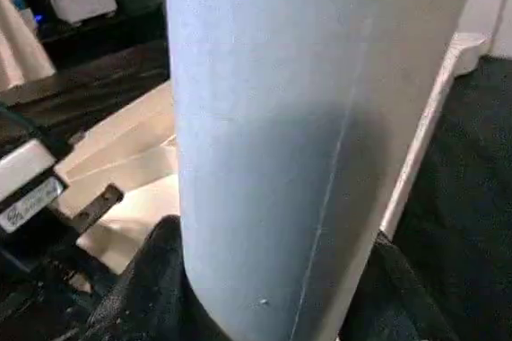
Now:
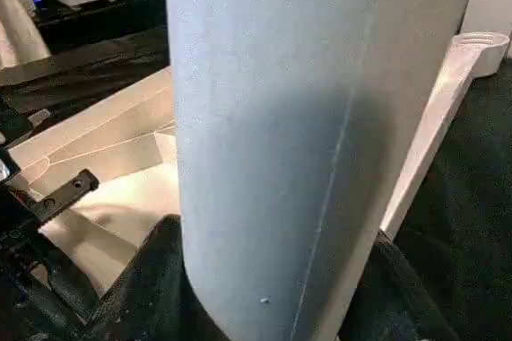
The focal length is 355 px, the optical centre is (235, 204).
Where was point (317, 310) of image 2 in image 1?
on the gripper
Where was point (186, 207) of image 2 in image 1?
on the gripper
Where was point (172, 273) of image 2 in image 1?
on the gripper
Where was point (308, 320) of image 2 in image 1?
on the gripper
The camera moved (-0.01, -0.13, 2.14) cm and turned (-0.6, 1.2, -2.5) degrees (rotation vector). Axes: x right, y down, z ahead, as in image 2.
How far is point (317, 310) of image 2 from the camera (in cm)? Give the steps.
In image 1: it moves with the camera, so can't triangulate
Depth by eye ~ 6.6 cm
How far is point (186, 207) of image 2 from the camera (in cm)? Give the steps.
In image 1: it moves with the camera, so can't triangulate
Depth by eye ~ 6.2 cm
